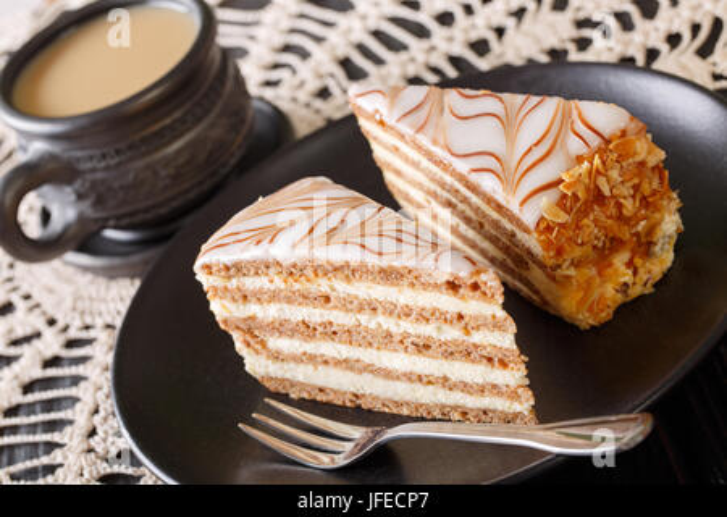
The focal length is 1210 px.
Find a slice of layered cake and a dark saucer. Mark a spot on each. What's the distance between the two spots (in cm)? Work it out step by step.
Slice of layered cake: at (362, 307), depth ≈ 44.1 cm
Dark saucer: at (155, 238), depth ≈ 54.0 cm
Difference across the image ≈ 9.6 cm
Depth difference = 54.0 − 44.1 = 9.9 cm
Total distance = √(difference across the image² + depth difference²) = √(9.6² + 9.9²) = 13.8 cm
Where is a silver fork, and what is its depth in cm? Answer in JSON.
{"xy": [466, 432], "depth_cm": 39.1}
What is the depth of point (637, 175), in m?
0.431
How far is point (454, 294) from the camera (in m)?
0.417
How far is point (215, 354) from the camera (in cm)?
48.1
